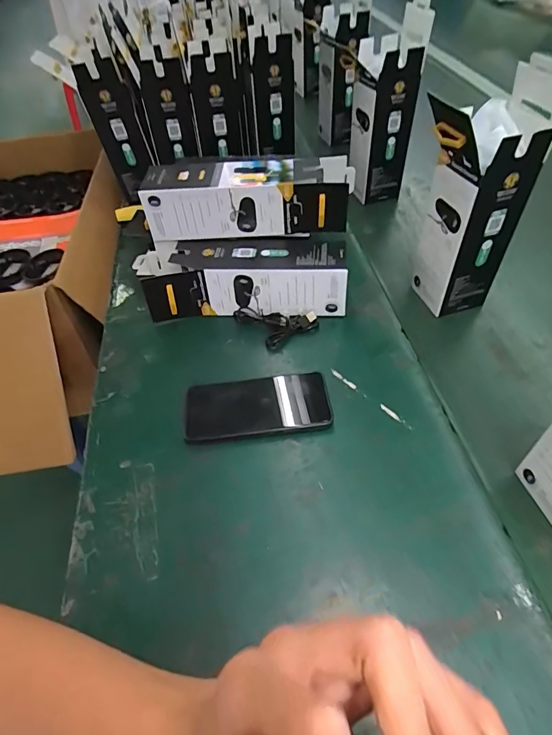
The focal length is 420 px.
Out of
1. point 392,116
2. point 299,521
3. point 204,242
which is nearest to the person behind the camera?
point 299,521

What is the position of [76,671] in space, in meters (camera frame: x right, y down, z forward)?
(-0.126, 0.192, 0.267)

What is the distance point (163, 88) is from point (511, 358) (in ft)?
2.18

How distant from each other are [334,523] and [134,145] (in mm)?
694

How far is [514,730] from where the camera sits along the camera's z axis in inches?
11.66

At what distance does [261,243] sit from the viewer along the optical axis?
0.58 metres

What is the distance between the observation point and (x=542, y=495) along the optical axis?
404 millimetres

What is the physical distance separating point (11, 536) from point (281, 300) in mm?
1518

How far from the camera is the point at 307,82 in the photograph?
120.6cm

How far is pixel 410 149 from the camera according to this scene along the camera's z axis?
2.524ft

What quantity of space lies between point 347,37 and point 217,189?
56.7 cm

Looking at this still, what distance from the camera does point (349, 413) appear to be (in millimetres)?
482

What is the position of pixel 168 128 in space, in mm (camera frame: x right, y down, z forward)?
(-178, -397, 703)

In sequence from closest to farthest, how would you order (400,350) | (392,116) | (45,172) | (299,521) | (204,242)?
(299,521), (400,350), (204,242), (392,116), (45,172)

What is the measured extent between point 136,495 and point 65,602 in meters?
0.11

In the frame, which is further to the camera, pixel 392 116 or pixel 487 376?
pixel 392 116

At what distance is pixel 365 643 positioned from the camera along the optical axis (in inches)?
6.02

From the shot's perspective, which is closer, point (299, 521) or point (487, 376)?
point (299, 521)

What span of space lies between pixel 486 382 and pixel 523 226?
232 mm

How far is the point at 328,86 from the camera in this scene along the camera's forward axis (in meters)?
0.91

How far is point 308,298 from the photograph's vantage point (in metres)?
0.56

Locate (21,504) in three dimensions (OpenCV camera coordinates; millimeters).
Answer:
(-914, 494, 1525)

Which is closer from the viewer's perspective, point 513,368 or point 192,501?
point 192,501
